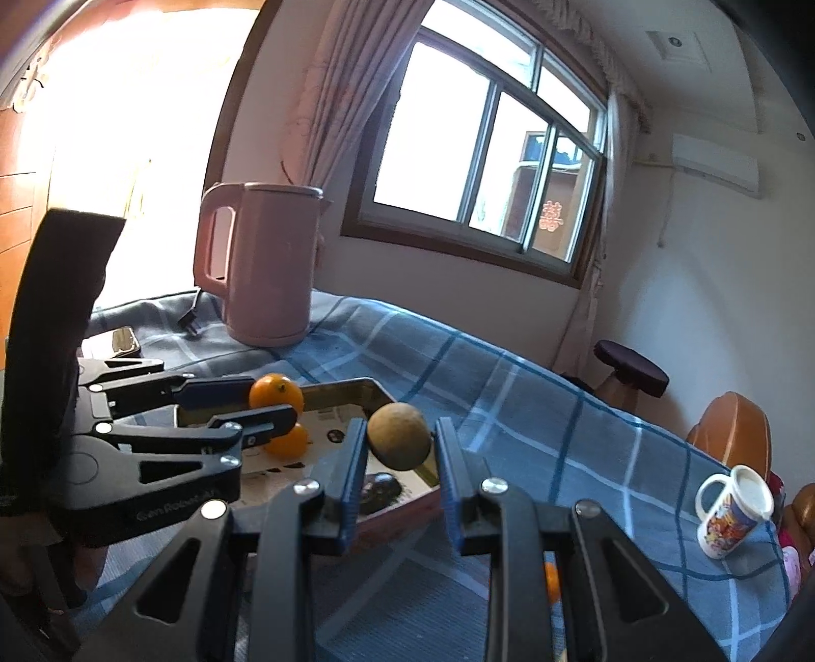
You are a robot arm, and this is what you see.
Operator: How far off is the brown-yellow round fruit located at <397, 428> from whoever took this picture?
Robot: 108 mm
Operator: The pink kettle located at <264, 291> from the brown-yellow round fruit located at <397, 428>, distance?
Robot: 363 mm
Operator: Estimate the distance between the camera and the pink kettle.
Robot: 401 mm
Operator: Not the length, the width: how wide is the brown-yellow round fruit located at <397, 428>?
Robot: 22 mm
